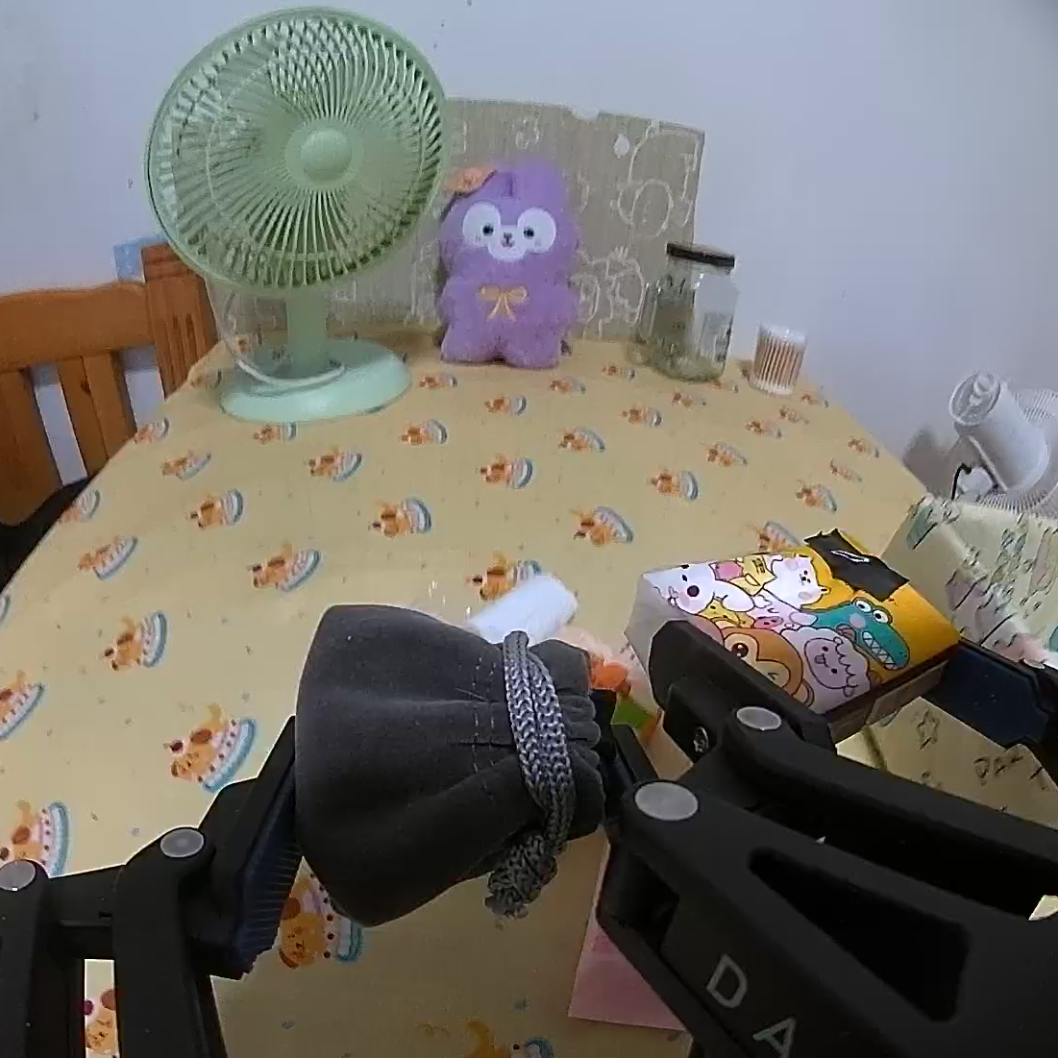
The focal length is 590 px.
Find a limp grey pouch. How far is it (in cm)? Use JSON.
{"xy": [421, 752], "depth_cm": 9.1}
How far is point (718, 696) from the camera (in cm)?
9.5
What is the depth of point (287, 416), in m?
0.453
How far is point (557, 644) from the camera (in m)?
0.105
